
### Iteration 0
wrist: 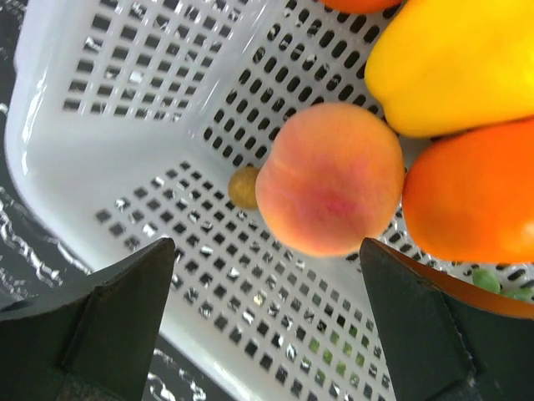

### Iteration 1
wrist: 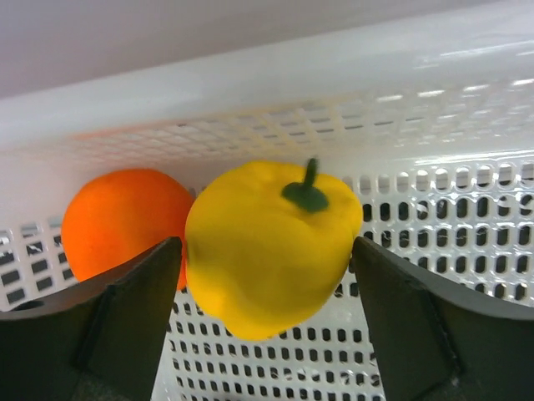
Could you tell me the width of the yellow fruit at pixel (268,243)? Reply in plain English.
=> It's about 7.0 cm across.
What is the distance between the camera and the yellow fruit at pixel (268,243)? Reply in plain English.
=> Maybe 12.8 cm.
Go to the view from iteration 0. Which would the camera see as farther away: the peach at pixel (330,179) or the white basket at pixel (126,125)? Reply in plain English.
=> The white basket is further away.
